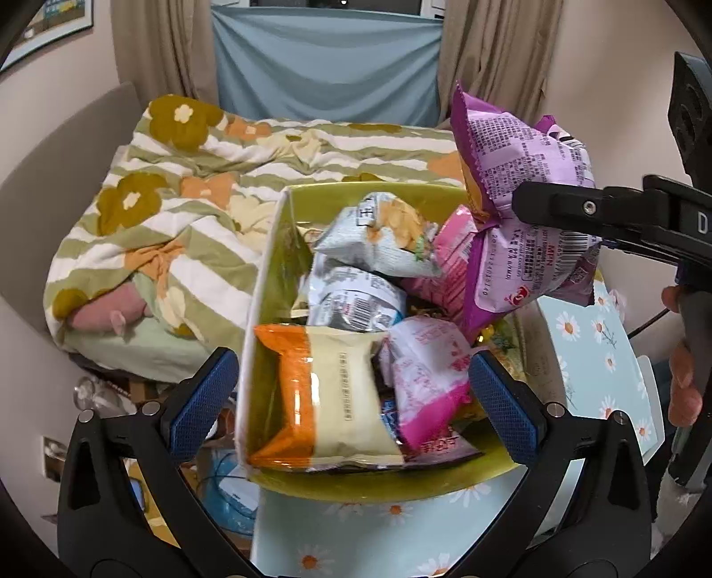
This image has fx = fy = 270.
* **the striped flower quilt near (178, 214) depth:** 0.600 m
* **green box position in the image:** (378, 487)
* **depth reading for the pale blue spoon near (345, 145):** Not visible
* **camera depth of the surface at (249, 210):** 0.698 m
